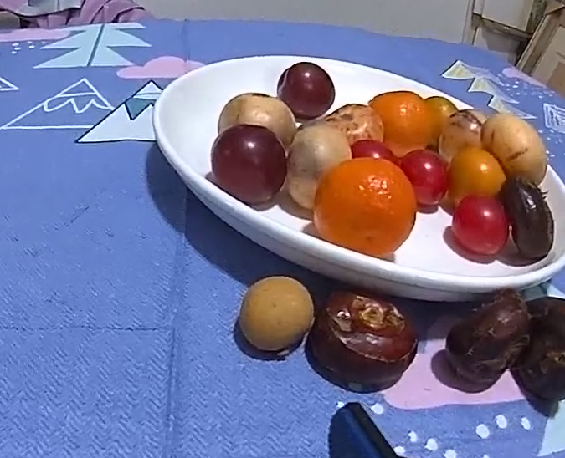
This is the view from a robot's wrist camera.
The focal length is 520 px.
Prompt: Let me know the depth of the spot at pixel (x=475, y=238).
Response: approximately 24.9 centimetres

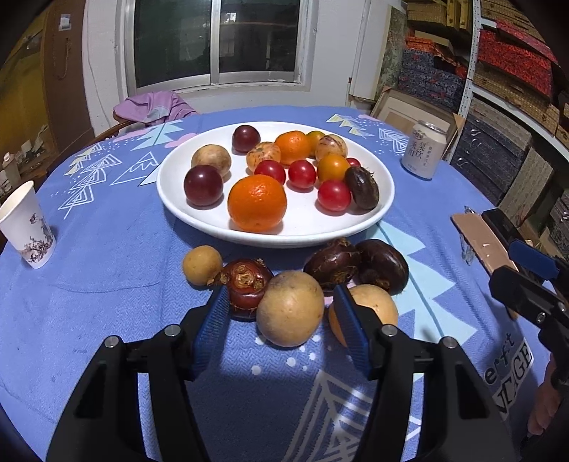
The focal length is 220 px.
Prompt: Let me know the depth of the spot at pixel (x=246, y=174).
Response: approximately 24.7 centimetres

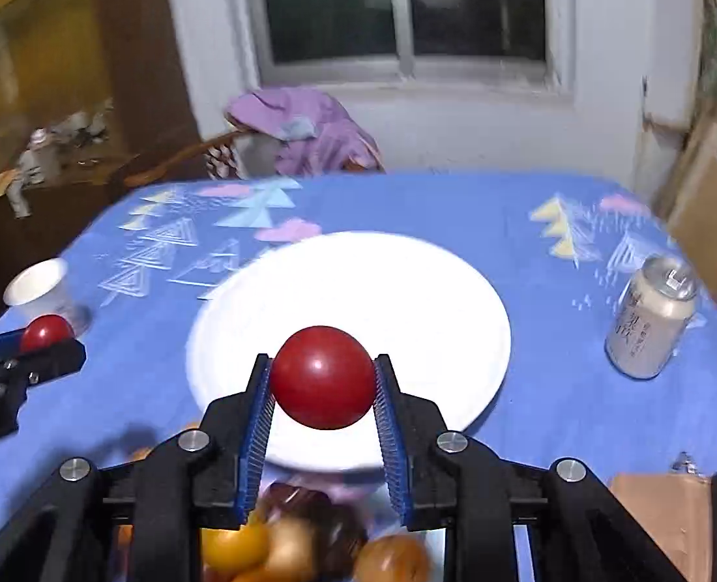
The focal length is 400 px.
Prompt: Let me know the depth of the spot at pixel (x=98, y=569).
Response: approximately 4.9 centimetres

